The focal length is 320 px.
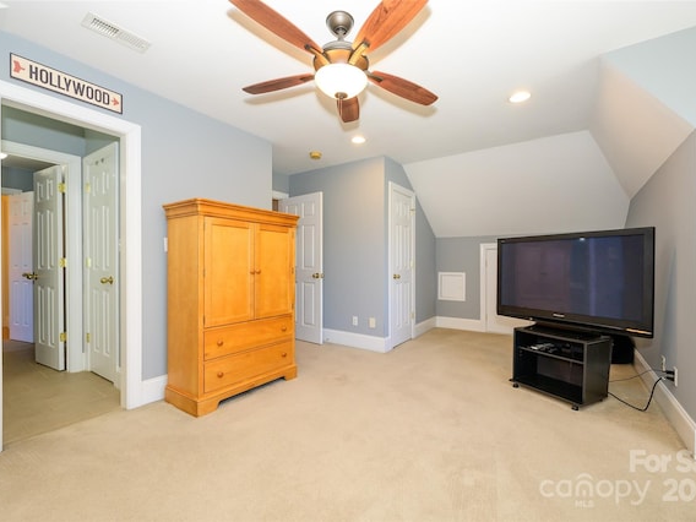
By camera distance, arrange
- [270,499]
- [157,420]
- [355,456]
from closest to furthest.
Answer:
[270,499] < [355,456] < [157,420]

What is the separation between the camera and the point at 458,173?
4.22 m

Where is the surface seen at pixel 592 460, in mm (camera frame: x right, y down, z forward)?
(1370, 1114, 1750)

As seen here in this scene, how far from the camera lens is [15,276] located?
461 cm

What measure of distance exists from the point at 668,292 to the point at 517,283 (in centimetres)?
106

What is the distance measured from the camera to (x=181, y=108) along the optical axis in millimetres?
2838

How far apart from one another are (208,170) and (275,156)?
1196 millimetres

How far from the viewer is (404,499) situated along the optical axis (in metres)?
1.50

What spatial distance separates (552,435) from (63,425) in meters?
3.21

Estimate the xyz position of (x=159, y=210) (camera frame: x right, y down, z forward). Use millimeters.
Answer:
(-1497, -407, 2682)

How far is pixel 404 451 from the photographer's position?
1884mm

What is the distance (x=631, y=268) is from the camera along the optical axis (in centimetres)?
224

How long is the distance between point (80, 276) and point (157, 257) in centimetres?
132

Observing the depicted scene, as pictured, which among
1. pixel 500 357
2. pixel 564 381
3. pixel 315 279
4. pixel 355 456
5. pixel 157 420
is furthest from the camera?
pixel 315 279

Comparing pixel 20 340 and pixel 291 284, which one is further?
pixel 20 340

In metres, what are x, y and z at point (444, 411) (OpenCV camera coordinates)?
(0.72, 1.12, 2.39)

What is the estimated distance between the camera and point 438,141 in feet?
11.7

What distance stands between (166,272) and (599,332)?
3572 millimetres

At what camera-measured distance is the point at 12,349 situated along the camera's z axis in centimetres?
416

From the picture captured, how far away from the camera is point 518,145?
3594 mm

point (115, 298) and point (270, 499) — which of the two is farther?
point (115, 298)

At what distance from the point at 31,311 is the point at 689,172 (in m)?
6.83
